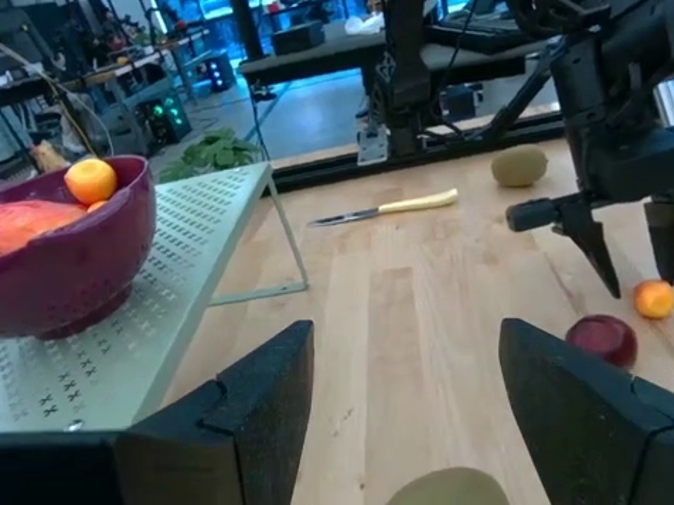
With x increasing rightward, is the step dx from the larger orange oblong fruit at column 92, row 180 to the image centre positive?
yes

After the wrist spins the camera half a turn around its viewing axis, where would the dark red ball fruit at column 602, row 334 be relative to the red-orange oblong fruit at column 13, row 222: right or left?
left

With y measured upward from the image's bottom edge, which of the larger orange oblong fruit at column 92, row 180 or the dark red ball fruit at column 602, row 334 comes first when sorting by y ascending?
the dark red ball fruit

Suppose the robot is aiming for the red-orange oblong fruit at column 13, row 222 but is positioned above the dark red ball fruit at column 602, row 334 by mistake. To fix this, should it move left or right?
left

